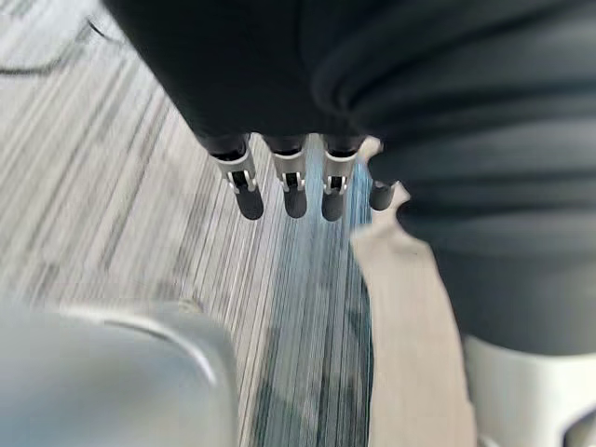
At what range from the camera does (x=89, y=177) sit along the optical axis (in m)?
0.463

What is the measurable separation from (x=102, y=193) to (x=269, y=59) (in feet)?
1.692

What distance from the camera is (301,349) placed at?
1.673 feet

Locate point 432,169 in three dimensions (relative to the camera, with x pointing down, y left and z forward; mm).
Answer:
(-13, -27, 60)

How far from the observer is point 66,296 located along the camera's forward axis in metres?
0.405

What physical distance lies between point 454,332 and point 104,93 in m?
0.807

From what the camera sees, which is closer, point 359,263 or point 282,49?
point 282,49

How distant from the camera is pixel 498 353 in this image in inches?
2.73

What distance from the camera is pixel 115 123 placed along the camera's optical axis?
0.504 metres

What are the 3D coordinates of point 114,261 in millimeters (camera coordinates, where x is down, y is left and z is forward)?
(45, 300, 442)

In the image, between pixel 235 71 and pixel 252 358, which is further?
pixel 252 358

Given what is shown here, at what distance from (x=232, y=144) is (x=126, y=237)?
0.434 m

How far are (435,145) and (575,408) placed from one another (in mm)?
68

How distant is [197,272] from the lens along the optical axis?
484mm

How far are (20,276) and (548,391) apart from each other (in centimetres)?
55.9

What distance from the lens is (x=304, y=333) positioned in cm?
52.1

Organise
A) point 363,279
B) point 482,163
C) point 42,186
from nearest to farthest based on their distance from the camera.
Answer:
point 482,163 → point 42,186 → point 363,279

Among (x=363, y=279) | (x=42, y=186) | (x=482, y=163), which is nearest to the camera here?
(x=482, y=163)

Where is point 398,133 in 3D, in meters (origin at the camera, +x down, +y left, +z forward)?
(-0.022, -0.021, 0.064)

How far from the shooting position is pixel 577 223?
5.3 cm

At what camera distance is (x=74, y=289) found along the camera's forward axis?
411mm

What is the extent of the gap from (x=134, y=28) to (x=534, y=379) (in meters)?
0.119

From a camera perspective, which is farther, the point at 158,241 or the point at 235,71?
the point at 158,241
